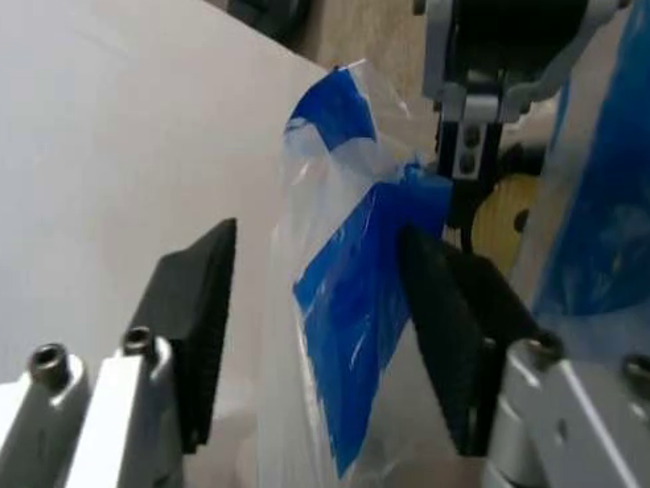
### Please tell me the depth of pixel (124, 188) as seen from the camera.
43.9 cm

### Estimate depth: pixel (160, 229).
45.0 cm

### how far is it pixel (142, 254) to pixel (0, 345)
13.9 cm

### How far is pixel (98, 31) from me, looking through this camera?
47.3 cm

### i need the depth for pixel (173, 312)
9.5 cm

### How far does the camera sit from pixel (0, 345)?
33.4 cm

